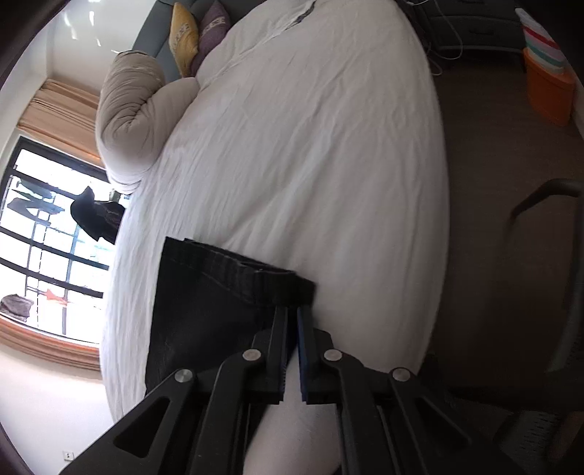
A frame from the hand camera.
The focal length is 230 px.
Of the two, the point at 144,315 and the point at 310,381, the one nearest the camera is the point at 310,381.
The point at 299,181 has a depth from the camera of 16.9 cm.
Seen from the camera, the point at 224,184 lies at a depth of 24.9 cm.
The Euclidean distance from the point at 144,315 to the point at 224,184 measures 29.2 cm.
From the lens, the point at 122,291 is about 52.6 cm away.
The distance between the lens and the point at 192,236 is 26.7 cm.
